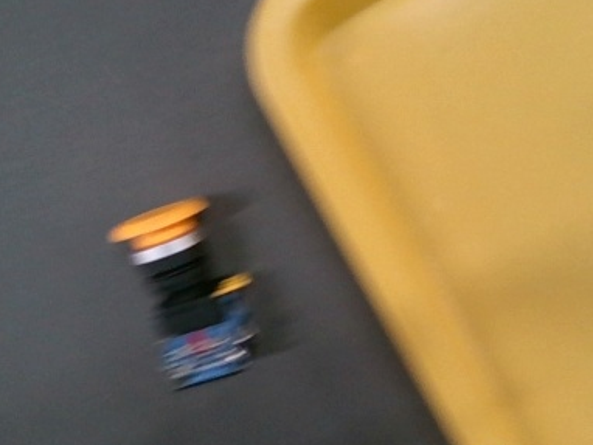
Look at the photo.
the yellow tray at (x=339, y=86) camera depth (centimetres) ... 26.0
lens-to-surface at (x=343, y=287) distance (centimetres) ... 28.0
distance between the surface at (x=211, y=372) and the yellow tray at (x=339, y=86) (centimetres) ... 13.6
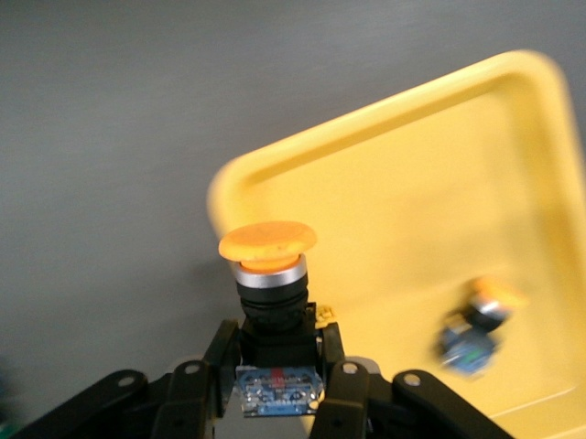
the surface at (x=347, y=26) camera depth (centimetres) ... 26.5
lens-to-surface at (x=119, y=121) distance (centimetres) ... 27.9
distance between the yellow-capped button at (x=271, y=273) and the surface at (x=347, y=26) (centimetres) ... 21.8
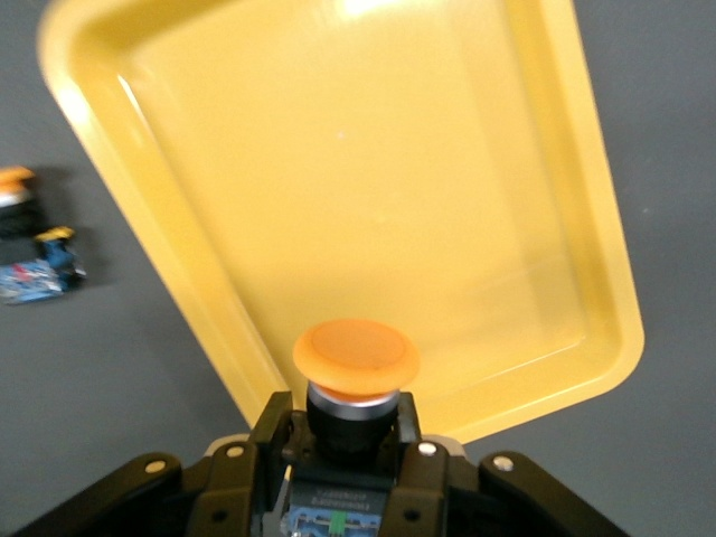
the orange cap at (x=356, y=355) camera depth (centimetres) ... 13.6
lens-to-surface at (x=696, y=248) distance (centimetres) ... 29.5
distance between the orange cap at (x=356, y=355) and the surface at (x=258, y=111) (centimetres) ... 17.9
